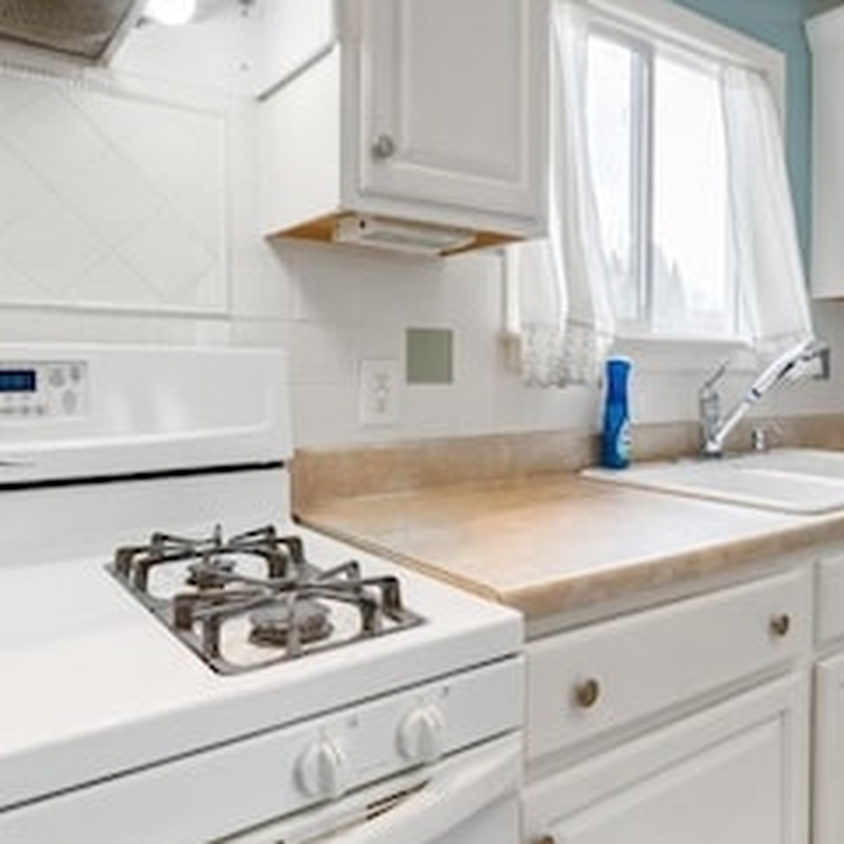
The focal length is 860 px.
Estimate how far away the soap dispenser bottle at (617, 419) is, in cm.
188.2
